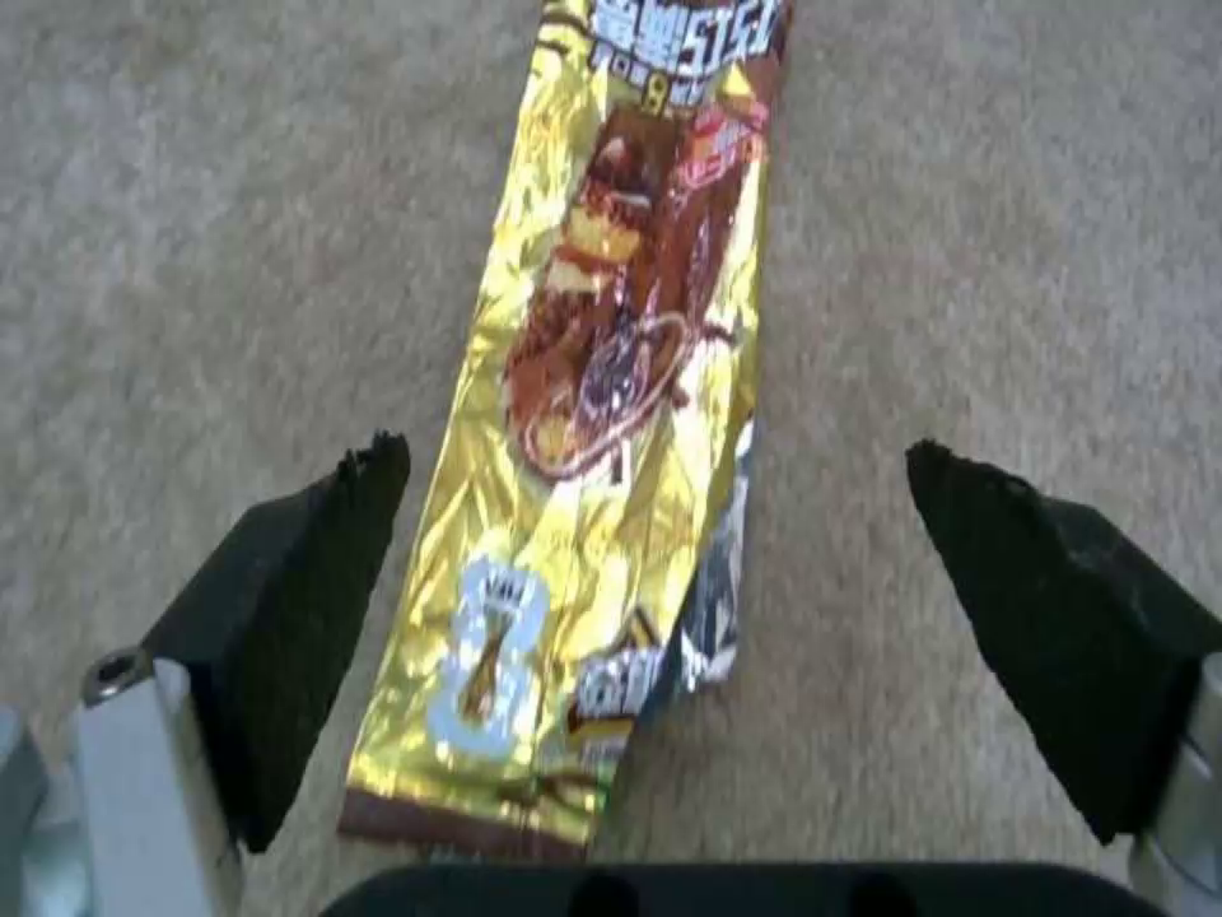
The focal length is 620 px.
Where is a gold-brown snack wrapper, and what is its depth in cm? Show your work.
Location: (605, 403)
Edges: (458, 388), (734, 458)
Size in the image = sqrt((734 - 458)^2 + (458 - 388)^2) = 285 px
True size ≈ 6.7 cm
Distance = focal length * true size / size in the image = 620 * 6.7 / 285 = 14.6 cm
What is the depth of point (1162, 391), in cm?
18.2
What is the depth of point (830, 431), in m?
0.170
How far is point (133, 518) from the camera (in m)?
0.148
